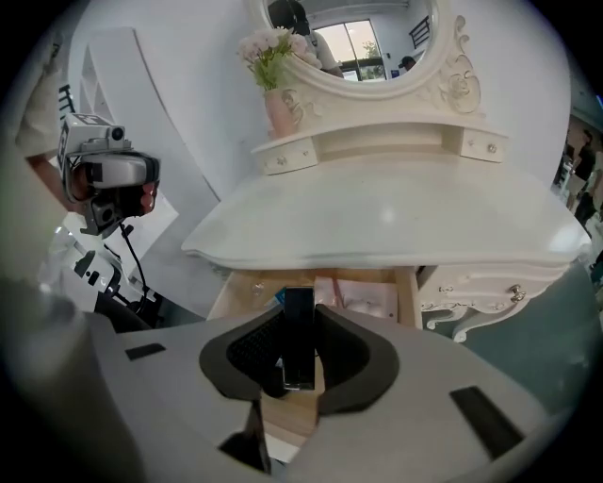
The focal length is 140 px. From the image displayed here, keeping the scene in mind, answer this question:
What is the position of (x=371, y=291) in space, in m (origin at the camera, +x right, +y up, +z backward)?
(0.124, -0.095, -0.232)

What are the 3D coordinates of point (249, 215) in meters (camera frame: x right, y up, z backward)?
(-0.107, 0.045, -0.276)

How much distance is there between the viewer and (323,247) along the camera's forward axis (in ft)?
0.533

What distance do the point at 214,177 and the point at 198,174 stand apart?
96 mm

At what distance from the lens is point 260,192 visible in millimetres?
340

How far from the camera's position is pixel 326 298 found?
9.55 inches

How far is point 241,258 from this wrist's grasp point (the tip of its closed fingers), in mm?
121

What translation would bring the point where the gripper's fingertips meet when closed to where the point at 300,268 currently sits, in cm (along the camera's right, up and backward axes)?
(0.4, 1.7, -6.2)

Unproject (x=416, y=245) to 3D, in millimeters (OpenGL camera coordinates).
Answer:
(119, -8, -125)

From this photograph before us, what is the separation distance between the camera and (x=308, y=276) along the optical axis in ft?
0.903

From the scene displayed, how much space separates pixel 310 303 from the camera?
0.097 metres

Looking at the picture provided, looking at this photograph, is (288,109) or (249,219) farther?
(288,109)

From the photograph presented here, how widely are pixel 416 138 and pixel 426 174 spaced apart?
0.221m

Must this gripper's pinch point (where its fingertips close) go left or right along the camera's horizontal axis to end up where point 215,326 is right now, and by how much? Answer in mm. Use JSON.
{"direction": "left", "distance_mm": 41}

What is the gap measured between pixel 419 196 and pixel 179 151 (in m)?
0.918

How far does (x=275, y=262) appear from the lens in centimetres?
17.6

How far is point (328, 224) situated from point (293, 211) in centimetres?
7.2

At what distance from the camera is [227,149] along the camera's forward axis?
0.515 meters

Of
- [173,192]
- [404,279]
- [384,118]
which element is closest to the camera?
[404,279]

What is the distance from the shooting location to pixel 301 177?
327 mm

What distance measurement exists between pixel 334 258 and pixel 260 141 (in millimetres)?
530

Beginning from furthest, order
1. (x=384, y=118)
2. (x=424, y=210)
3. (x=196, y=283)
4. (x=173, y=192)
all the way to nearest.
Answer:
(x=196, y=283), (x=173, y=192), (x=384, y=118), (x=424, y=210)

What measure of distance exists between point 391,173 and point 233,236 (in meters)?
0.316

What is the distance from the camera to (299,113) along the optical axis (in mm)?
339

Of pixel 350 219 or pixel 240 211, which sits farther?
pixel 240 211

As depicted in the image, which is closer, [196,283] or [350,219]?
[350,219]

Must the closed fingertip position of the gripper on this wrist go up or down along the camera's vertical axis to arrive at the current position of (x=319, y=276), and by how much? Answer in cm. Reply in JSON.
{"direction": "down", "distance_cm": 2.4}
